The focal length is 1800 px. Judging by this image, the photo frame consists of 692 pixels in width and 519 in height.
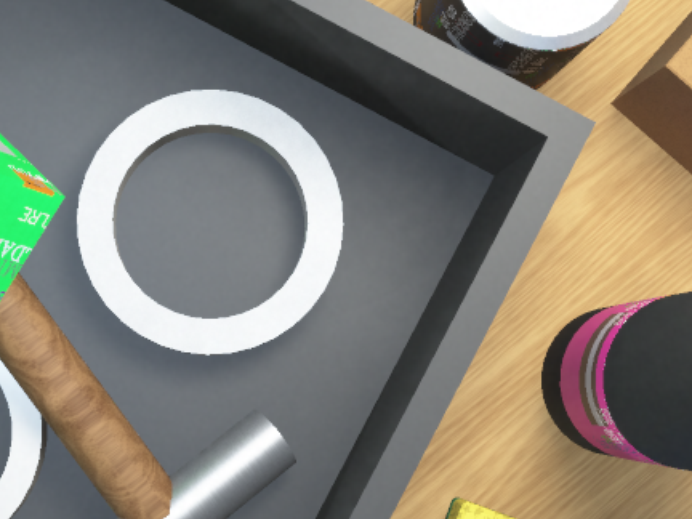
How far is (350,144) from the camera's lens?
2.391 ft

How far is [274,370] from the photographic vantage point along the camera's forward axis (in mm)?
720

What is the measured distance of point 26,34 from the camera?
0.722m

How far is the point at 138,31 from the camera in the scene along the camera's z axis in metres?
0.725

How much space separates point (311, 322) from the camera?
2.371 ft

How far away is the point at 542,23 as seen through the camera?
61.7 cm

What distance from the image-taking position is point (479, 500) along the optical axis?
72.6 centimetres

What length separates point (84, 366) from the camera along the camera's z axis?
674 millimetres

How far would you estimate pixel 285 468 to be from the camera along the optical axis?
69.9cm
